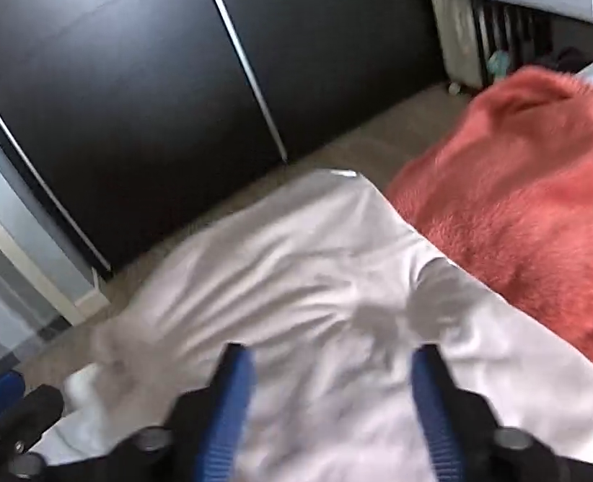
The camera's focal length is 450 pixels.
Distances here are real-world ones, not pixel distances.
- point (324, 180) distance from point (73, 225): 4.2 feet
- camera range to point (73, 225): 4.3 feet
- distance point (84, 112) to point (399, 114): 3.6 feet
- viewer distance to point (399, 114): 5.2 feet
